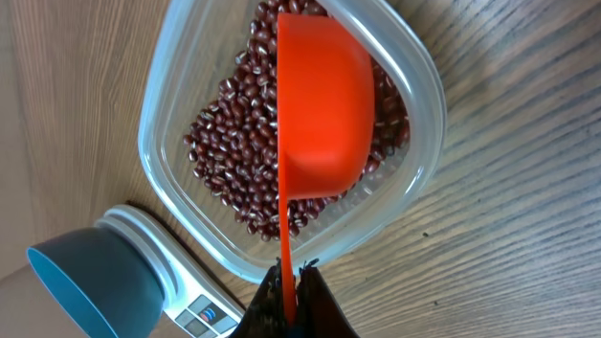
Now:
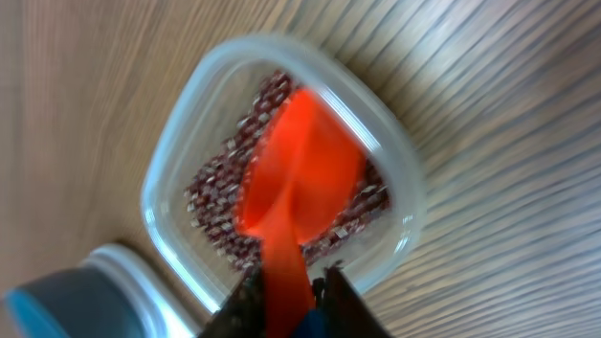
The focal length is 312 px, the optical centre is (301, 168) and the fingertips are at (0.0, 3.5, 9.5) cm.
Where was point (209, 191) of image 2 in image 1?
[208, 139]
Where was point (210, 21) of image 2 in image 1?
out of view
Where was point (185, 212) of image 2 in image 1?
[185, 163]
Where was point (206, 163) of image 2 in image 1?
[203, 108]
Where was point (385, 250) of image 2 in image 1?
[392, 195]
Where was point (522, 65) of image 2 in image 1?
out of view
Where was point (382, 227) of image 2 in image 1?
[396, 166]
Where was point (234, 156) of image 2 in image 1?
[233, 99]
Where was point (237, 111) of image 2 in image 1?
[231, 46]
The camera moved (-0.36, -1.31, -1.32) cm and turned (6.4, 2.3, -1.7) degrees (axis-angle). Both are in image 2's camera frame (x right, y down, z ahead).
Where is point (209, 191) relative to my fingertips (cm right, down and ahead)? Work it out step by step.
In image 1: (208, 139)
Lens distortion: small
Corrected for the turn = (208, 139) rotated by (-6.4, -2.3, 1.7) degrees = (195, 171)
Parallax in y = 171 - 191 = -20 px
Pixels from centre = 171 - 168 = 3 px
Depth = (focal length * move down - pixels from centre * move ahead) / parallax = (312 * (-1.31) - 3 * (-1.32)) / (-20) = (-408.72 - (-3.96)) / (-20) = -404.76 / (-20) = 20.2 cm
Right of the camera = (x - centre x) * depth / focal length = (209 - 301) * 20.2 / 312 = -6.0 cm
Down from the camera = (y - centre y) * depth / focal length = (191 - 168) * 20.2 / 312 = 1.5 cm
Offset = (right, down, depth) - fingertips = (-6.0, 1.5, 20.2) - (0.0, 3.5, 9.5) = (-6.0, -2.0, 10.7) cm
Is that point where the fingertips would close? no
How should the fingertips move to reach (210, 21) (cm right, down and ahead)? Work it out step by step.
In image 1: out of view, so can't triangulate
Estimated depth: about 20.9 cm
Right of the camera = (x - centre x) * depth / focal length = (210 - 301) * 20.9 / 312 = -6.1 cm
Down from the camera = (y - centre y) * depth / focal length = (21 - 168) * 20.9 / 312 = -9.8 cm
Offset = (right, down, depth) - fingertips = (-6.1, -9.8, 20.9) - (0.0, 3.5, 9.5) = (-6.1, -13.3, 11.4) cm
Is that point where the fingertips would close? no
